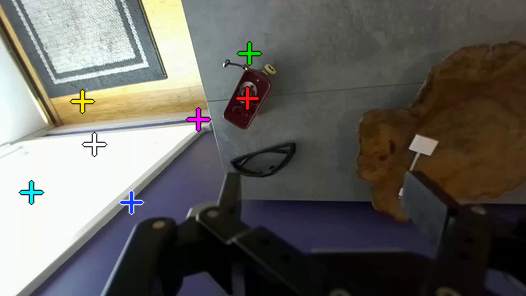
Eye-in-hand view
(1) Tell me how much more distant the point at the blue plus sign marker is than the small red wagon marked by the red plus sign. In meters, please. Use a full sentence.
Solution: Taking the small red wagon marked by the red plus sign as the reference, the point at the blue plus sign marker is farther away by 0.284 m.
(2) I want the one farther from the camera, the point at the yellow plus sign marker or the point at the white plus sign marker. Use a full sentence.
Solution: Depth comparison of the point at the yellow plus sign marker and the point at the white plus sign marker: the farther is the point at the yellow plus sign marker.
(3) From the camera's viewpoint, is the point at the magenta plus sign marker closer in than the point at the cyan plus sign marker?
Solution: No.
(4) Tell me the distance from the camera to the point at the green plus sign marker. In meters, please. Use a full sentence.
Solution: The distance between the lens and the point at the green plus sign marker is 0.495 m.
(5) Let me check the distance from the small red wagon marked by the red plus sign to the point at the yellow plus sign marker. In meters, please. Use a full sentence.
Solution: The 3D distance between the small red wagon marked by the red plus sign and the point at the yellow plus sign marker comes to 1.452 m.
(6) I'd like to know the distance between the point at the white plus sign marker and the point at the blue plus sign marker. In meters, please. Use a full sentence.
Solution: A string stretched from the point at the white plus sign marker to the point at the blue plus sign marker would measure 0.602 m.
